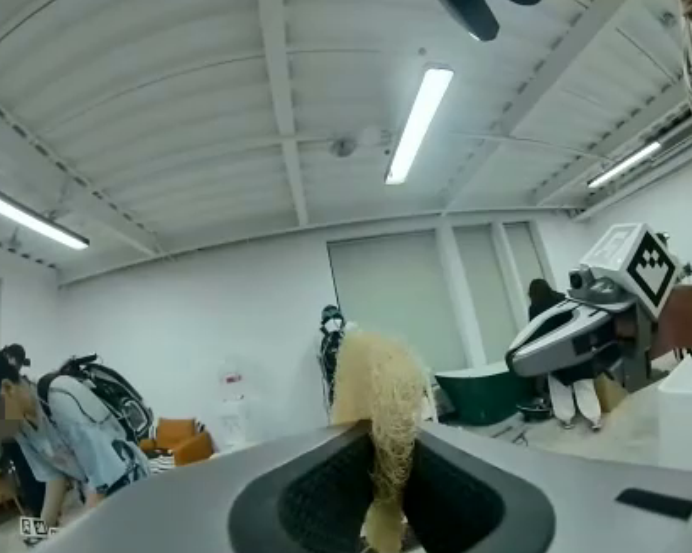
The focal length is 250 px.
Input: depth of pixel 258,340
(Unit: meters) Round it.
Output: 2.92
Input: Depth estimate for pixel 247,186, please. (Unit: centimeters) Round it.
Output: 248
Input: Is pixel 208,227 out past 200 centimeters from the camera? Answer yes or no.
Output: yes
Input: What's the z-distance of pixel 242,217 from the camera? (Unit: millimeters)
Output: 3019
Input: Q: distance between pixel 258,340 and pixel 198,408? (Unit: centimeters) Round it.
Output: 111
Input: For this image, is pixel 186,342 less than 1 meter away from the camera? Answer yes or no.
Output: no
